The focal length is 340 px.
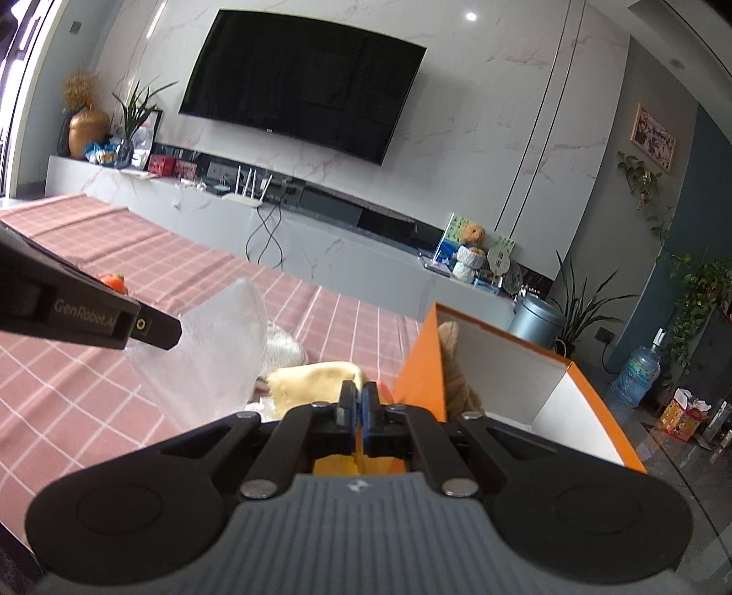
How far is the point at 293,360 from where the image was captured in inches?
15.36

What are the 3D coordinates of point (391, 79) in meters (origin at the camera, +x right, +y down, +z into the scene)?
(0.144, -1.141, 1.427)

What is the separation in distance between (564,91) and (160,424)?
7.321 ft

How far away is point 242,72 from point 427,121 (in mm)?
1042

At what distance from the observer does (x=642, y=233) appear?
5.464 ft

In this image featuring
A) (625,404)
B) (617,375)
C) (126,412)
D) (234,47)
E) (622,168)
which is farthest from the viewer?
(617,375)

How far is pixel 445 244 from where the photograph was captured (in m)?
1.797

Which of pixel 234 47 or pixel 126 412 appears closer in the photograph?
pixel 126 412

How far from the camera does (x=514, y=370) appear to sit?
1.334 feet

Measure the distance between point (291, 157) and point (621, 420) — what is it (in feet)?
8.024

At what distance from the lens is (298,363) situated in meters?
0.392

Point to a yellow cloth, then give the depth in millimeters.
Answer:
[315,380], 148 millimeters

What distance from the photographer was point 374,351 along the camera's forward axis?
19.44 inches

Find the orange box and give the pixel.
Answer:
(418, 361)

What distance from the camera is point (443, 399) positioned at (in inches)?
8.00

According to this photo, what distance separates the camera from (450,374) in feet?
0.909

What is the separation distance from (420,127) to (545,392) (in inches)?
62.88

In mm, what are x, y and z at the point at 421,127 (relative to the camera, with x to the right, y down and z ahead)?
(305, -949, 1601)
